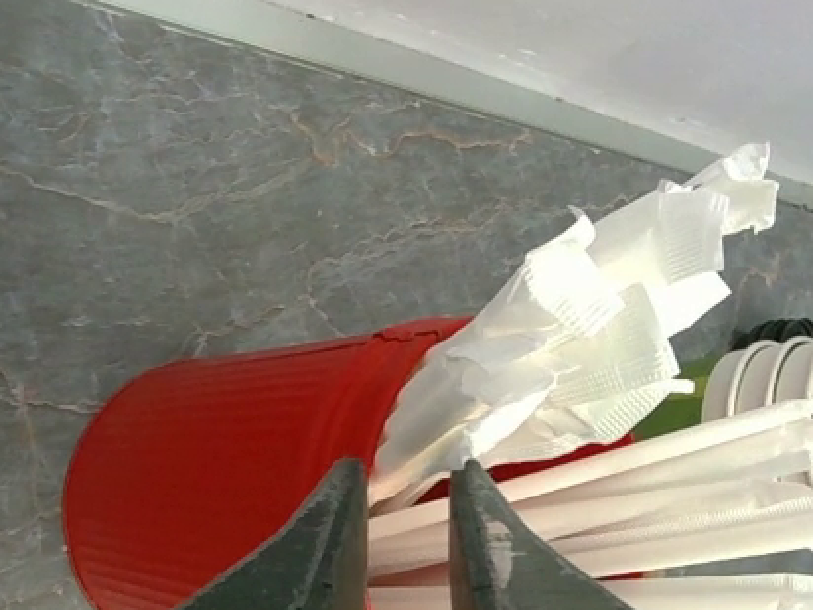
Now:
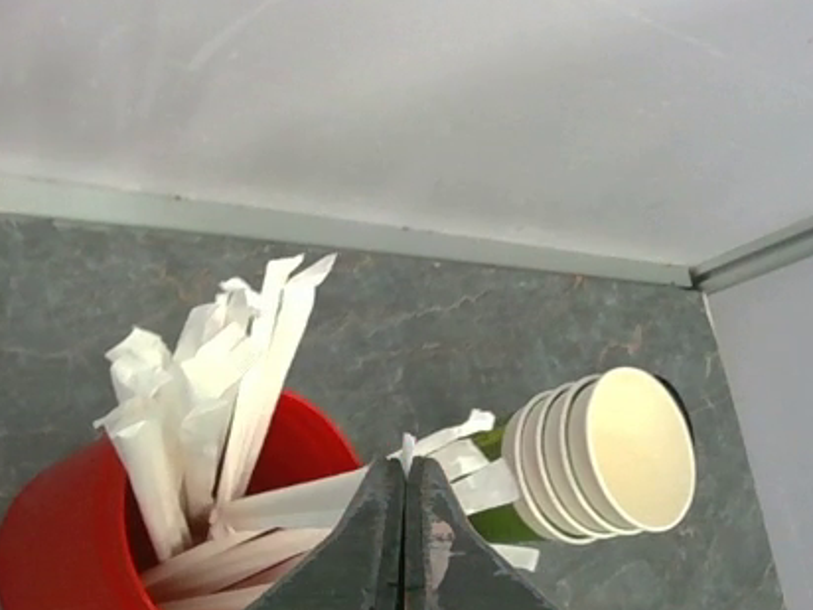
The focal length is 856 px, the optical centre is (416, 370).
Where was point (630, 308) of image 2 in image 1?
[771, 232]
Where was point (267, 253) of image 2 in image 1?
[419, 110]
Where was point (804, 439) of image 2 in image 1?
out of view
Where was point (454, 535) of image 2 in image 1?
on the gripper
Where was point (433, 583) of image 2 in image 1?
on the gripper
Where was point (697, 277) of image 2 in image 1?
out of view
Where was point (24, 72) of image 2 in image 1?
out of view
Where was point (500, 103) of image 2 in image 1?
out of view
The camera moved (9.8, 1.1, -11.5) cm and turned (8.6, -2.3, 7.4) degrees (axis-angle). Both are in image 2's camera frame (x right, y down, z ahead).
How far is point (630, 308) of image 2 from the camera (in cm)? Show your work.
In image 1: (771, 232)
Lens distortion: small
Without the rotation = (771, 232) rotated by (-8.6, 2.3, -7.4) degrees = (793, 313)
Shift in x = 793 − 630 = 163 px
Pixels from centre = 793 − 416 = 377 px
Depth = (focal length × move right − pixels from centre × move ahead) ÷ shift = (856 × 9.8 − 377 × (-11.5)) ÷ 163 = (8388.8 − (-4335.5)) ÷ 163 = 12724.3 ÷ 163 = 78.1 cm
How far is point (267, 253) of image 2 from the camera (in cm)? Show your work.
In image 1: (419, 110)
Lens distortion: small
Without the rotation = (419, 110) rotated by (-8.6, 2.3, -7.4) degrees = (428, 244)
Shift in x = 428 − 267 = 161 px
Pixels from centre = 428 − 416 = 12 px
Depth = (focal length × move right − pixels from centre × move ahead) ÷ shift = (856 × 9.8 − 12 × (-11.5)) ÷ 161 = (8388.8 − (-138)) ÷ 161 = 8526.8 ÷ 161 = 53.0 cm
